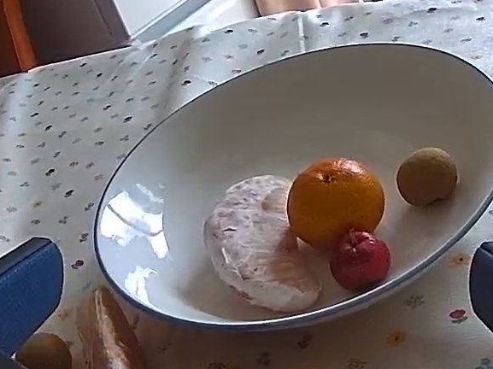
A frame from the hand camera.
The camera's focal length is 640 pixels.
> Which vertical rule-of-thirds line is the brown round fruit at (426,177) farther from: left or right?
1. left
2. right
1
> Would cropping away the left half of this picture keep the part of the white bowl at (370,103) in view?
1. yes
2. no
1
